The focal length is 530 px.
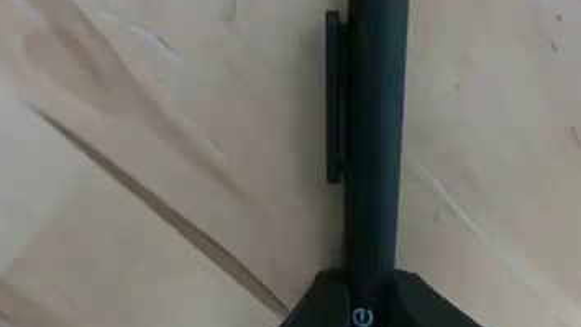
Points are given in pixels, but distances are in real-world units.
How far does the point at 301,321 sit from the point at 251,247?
3.0 cm

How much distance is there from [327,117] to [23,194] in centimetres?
6.2

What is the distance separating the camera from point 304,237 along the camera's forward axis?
0.105 metres

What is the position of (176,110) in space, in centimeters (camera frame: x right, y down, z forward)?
(-2.1, -1.0, 10.3)

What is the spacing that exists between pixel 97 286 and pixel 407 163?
6.8 centimetres

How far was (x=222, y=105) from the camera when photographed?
0.334 ft

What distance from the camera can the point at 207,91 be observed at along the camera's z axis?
102 millimetres

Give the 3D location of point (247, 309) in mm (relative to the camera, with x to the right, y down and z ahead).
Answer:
(-9, 30, 110)

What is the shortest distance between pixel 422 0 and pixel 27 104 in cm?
7.6

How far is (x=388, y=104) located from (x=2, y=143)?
0.074m

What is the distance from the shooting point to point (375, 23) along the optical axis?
0.091 metres

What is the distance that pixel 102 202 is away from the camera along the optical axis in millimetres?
108

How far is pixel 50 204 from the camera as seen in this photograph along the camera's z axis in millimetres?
109

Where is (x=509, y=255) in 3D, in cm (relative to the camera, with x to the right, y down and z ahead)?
(4.4, 1.8, 10.2)

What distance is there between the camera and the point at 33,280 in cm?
11.3

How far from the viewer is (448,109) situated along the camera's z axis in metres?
0.098

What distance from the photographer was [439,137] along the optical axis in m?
0.099

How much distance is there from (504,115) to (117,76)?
0.072 metres
